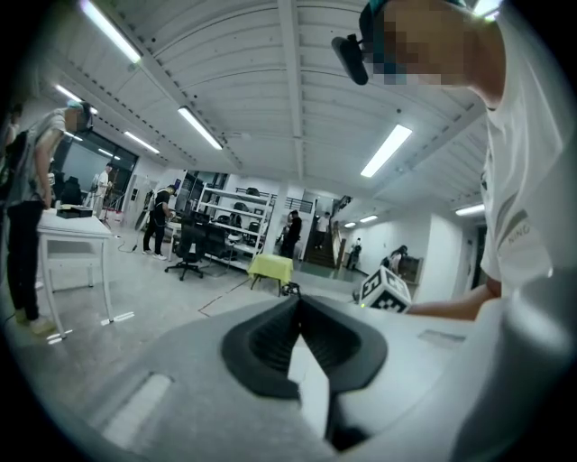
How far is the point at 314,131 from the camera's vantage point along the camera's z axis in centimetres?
201.2

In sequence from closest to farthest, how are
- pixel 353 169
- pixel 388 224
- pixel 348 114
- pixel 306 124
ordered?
pixel 348 114 → pixel 306 124 → pixel 353 169 → pixel 388 224

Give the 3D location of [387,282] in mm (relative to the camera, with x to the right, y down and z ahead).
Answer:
(141, 81, 174)

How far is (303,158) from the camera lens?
2.915 metres

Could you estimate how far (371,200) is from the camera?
11.732 ft

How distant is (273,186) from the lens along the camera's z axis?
483.8cm

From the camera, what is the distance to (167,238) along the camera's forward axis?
316.4 cm

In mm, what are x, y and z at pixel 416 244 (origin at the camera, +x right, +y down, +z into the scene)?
(3150, 400, 2757)

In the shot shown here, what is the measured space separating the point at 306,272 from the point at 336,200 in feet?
9.075

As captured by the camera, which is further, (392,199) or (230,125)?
(392,199)

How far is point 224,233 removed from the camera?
7.871 feet

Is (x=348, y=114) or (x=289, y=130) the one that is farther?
(x=289, y=130)

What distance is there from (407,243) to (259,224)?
4.049 meters

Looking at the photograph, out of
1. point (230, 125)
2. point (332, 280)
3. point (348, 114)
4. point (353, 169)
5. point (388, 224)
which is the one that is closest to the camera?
point (348, 114)

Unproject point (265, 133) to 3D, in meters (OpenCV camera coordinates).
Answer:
(-0.551, -1.878, 2.325)

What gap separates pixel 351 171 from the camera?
295.9cm

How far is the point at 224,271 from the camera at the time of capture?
2.747m

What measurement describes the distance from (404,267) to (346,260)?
221.5 cm

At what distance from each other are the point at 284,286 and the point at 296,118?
2.854 meters

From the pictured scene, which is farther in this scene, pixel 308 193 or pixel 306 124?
pixel 308 193

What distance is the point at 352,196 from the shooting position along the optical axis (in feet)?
11.774

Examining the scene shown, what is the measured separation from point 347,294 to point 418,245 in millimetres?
2218

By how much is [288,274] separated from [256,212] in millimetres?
1760
